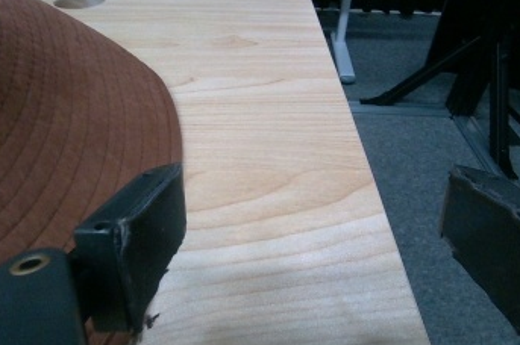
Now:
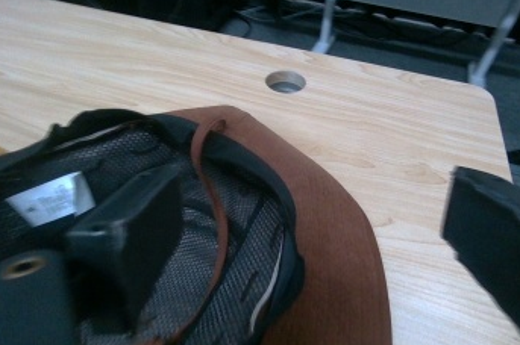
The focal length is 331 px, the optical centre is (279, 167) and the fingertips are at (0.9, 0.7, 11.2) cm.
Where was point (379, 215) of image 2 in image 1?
[180, 77]
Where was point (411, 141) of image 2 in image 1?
[221, 23]
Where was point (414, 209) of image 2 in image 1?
[220, 67]
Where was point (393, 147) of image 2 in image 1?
[201, 29]
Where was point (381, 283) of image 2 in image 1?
[172, 124]
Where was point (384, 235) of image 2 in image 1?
[183, 91]
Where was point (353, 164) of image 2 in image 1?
[155, 46]
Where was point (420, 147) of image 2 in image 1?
[230, 25]
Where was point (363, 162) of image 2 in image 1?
[165, 44]
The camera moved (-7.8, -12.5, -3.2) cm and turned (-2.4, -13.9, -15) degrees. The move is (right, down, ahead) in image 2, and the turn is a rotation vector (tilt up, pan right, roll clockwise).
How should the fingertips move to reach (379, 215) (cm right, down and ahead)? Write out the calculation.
Match in image 1: (180, 77)
Lens distortion: small
Corrected for the turn = (180, 77) rotated by (2.4, 13.9, 15) degrees = (289, 53)
Shift in y = 53 - 215 = -162 px
Pixels from centre = 53 - 167 = -114 px
Depth = (focal length * move down - pixels from centre * move ahead) / shift = (331 * (-12.5) - (-114) * (-3.2)) / (-162) = (-4137.5 - 364.8) / (-162) = -4502.3 / (-162) = 27.8 cm
Right of the camera = (x - centre x) * depth / focal length = (379 - 279) * 27.8 / 331 = 8.4 cm
Down from the camera = (y - centre y) * depth / focal length = (215 - 167) * 27.8 / 331 = 4.0 cm
Offset = (right, down, depth) - fingertips = (8.4, 4.0, 27.8) - (0.9, 0.7, 11.2) = (7.5, 3.3, 16.6) cm
Would the fingertips close on that exact spot? no
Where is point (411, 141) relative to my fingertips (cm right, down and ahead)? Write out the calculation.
Match in image 1: (221, 23)
Lens distortion: small
Corrected for the turn = (221, 23) rotated by (2.4, 13.9, 15) degrees = (343, 6)
Shift in y = 6 - 141 = -135 px
Pixels from centre = 6 - 167 = -161 px
Depth = (focal length * move down - pixels from centre * move ahead) / shift = (331 * (-12.5) - (-161) * (-3.2)) / (-135) = (-4137.5 - 515.2) / (-135) = -4652.7 / (-135) = 34.5 cm
Right of the camera = (x - centre x) * depth / focal length = (411 - 279) * 34.5 / 331 = 13.8 cm
Down from the camera = (y - centre y) * depth / focal length = (141 - 167) * 34.5 / 331 = -2.7 cm
Offset = (right, down, depth) - fingertips = (13.8, -2.7, 34.5) - (0.9, 0.7, 11.2) = (12.9, -3.4, 23.3) cm
Would the fingertips close on that exact spot? no
